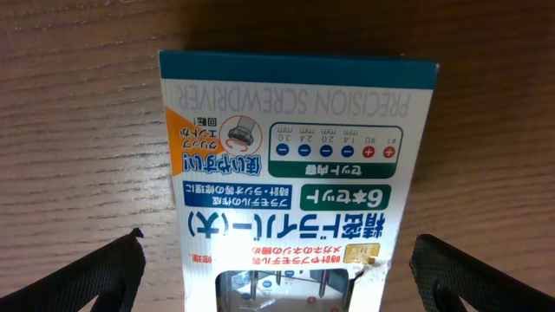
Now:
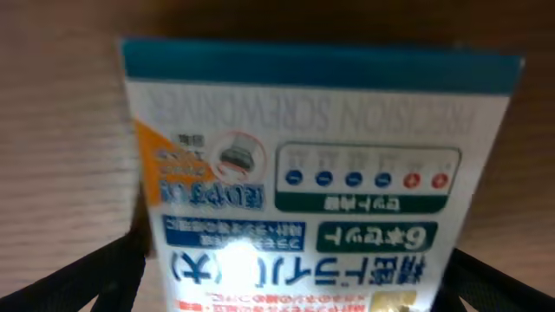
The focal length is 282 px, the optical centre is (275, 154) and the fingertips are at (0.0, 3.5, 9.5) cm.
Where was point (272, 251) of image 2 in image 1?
[266, 209]
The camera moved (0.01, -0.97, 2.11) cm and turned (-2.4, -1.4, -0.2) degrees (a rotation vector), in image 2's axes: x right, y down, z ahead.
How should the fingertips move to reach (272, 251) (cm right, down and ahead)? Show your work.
Match in image 1: (266, 209)
Lens distortion: small
With the camera's turn undone = (266, 209) rotated by (2.4, 1.4, 0.2) degrees = (273, 197)
Parallax in y = 197 - 251 = -54 px
Pixels from centre = 197 - 154 = 43 px
Depth = (focal length × move down - pixels from centre × move ahead) / parallax = (282 × (-0.97) - 43 × 2.11) / (-54) = (-273.54 - 90.73) / (-54) = -364.27 / (-54) = 6.7 cm
Right of the camera = (x - centre x) × depth / focal length = (272 - 275) × 6.7 / 282 = -0.1 cm
Down from the camera = (y - centre y) × depth / focal length = (251 - 154) × 6.7 / 282 = 2.3 cm
Offset = (right, down, depth) - fingertips = (-0.1, 2.3, 6.7) - (0.0, 3.5, 9.5) = (-0.1, -1.2, -2.8) cm
Between the fingers? no
